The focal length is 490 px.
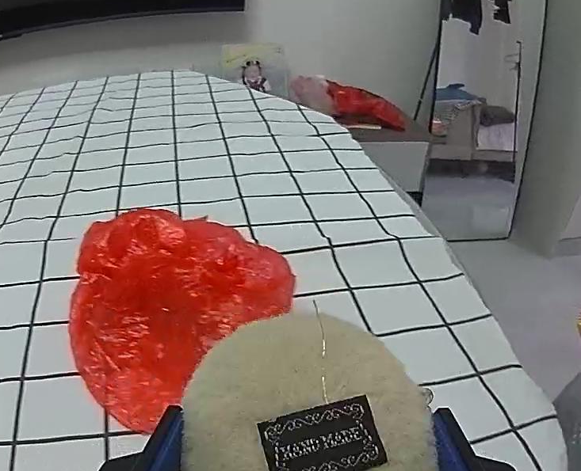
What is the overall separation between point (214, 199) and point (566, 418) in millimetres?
285

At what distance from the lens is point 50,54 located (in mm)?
1235

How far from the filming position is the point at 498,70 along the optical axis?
4.777 ft

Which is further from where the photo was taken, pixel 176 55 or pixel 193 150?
pixel 176 55

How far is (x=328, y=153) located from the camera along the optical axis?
443 millimetres

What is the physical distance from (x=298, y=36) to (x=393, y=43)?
0.32 m

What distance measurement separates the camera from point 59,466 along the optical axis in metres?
0.18

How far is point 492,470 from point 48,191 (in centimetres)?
38.2

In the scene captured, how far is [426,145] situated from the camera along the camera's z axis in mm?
1462

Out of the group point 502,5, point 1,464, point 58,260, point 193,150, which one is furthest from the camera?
point 502,5

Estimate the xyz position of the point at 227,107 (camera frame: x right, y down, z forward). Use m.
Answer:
(-0.071, -0.146, 0.536)

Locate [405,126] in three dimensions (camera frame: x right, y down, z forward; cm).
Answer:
(36.4, -35.7, 150.9)

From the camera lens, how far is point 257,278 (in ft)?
0.69

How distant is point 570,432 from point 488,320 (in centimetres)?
8.5

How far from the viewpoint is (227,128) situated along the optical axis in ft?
1.57

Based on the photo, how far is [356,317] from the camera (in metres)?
0.27

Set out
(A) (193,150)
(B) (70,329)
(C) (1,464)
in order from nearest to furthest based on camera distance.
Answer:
(C) (1,464) → (B) (70,329) → (A) (193,150)

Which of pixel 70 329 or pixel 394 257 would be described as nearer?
pixel 70 329

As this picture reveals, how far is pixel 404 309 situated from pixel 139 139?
1.020 ft

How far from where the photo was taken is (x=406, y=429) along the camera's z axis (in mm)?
98

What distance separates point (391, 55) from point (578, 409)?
1452 millimetres

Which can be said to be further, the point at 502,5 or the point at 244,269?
the point at 502,5

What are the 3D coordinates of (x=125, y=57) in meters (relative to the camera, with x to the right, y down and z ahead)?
(-0.485, -0.535, 1.314)
